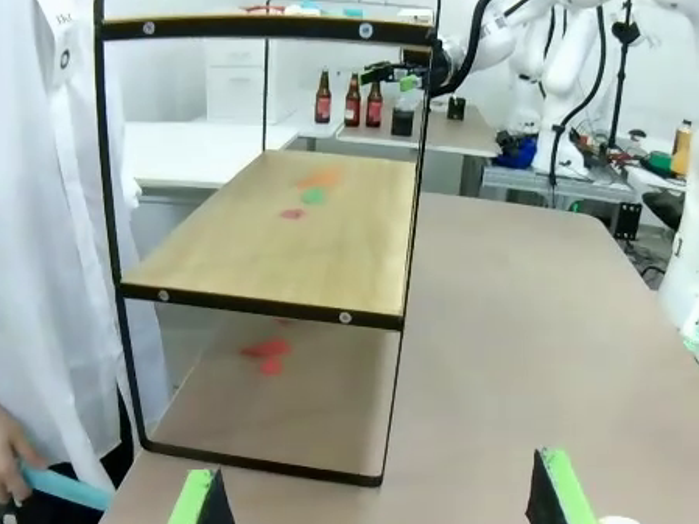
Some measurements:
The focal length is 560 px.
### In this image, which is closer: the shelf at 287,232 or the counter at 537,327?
shelf

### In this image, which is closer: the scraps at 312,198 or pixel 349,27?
pixel 349,27

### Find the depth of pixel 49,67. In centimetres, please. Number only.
51.1

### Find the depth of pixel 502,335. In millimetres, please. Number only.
657

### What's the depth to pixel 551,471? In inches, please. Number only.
4.8

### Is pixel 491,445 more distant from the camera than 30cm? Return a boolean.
true

